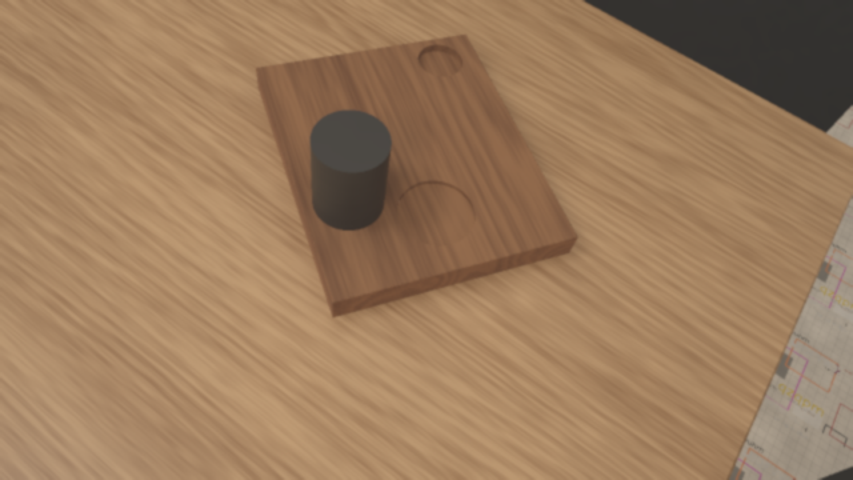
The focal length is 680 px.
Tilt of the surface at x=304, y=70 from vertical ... 90°
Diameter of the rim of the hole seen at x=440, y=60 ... 1.3 inches
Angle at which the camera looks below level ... 57°
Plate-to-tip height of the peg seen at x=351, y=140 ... 2.2 inches
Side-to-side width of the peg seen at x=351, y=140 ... 1.7 inches
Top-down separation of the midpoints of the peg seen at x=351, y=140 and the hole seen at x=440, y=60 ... 5.6 inches
